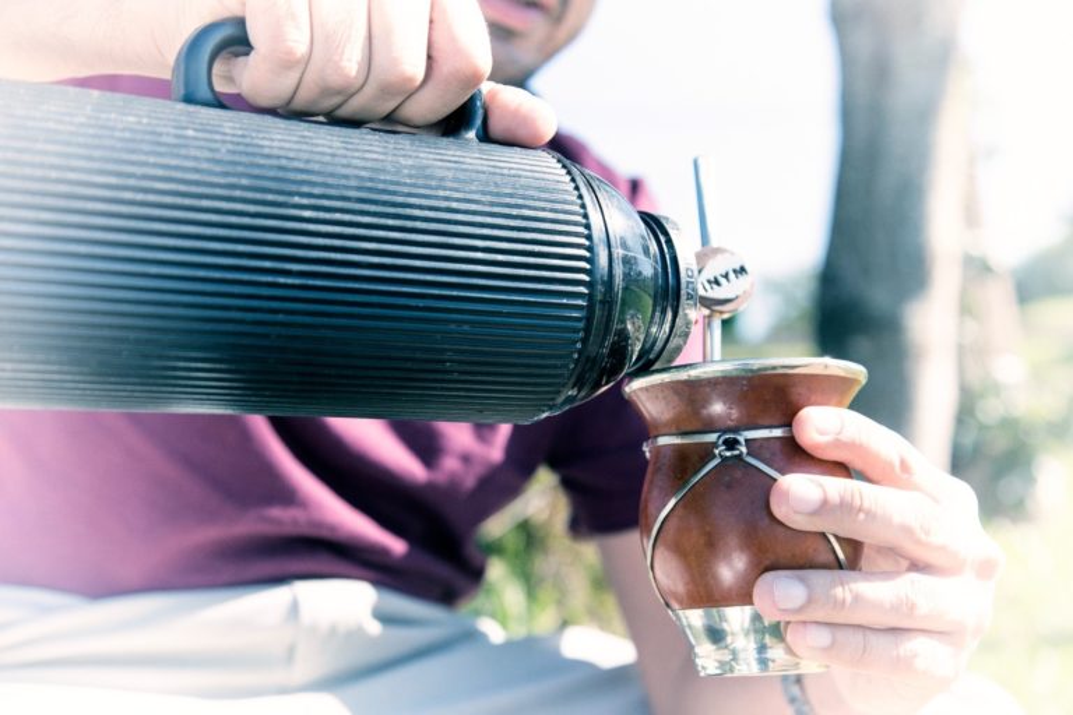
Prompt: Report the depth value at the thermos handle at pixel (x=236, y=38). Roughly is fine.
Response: Looks like 647 millimeters.

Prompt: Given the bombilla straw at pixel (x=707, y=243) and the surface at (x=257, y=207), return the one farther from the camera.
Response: The bombilla straw at pixel (x=707, y=243).

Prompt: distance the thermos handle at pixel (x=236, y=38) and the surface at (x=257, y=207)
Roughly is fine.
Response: Best guess: 64 millimeters.

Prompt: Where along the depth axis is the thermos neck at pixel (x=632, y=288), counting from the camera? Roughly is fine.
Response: It's roughly 661 millimeters from the lens.

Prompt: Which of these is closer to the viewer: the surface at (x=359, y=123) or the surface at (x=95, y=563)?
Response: That would be the surface at (x=359, y=123).

